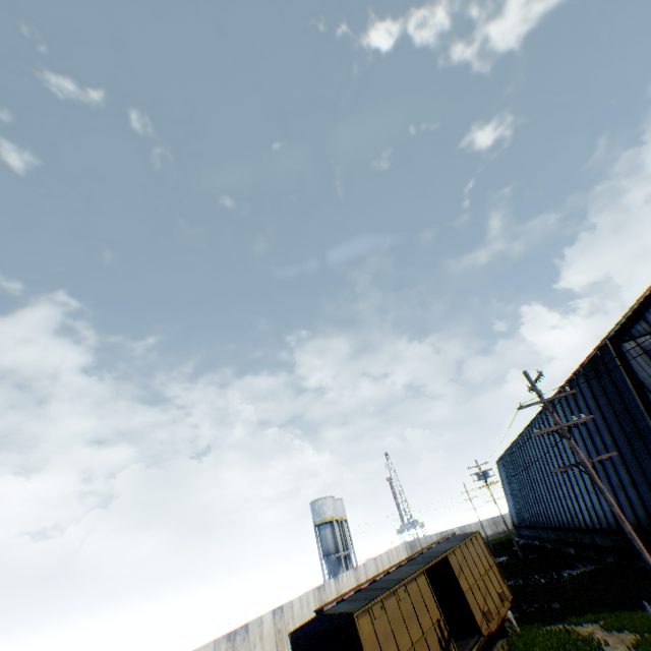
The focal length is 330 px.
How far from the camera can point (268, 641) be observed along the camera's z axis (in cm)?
1456

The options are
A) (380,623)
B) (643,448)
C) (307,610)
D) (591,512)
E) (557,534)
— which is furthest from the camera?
(557,534)

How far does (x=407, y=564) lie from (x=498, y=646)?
18.9 feet

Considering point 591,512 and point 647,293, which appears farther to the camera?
point 591,512

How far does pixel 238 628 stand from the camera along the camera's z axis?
43.0ft

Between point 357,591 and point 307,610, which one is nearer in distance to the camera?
point 357,591

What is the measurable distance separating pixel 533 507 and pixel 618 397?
28934 millimetres

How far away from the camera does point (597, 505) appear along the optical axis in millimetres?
23734

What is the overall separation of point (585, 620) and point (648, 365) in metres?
13.3

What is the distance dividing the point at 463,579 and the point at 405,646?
6.15 meters

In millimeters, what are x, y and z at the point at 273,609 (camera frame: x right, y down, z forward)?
(-2541, 13791, 15789)

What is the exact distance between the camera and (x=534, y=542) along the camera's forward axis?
42.1 metres

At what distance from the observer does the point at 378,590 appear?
12.2 m

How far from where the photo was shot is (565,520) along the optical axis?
3044 centimetres

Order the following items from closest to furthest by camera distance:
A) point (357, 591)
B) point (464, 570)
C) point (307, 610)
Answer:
point (357, 591) < point (464, 570) < point (307, 610)

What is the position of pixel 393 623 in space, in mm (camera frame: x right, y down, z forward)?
(2354, 10355, 11328)

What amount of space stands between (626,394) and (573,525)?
17.8 meters

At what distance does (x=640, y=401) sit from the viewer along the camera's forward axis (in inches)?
692

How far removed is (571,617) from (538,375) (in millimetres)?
12544

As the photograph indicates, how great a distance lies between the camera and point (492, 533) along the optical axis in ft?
219

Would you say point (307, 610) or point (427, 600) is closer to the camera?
point (427, 600)

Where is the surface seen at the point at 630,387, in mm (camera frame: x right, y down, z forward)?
(16584, 3350, 17719)

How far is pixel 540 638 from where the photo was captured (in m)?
13.2
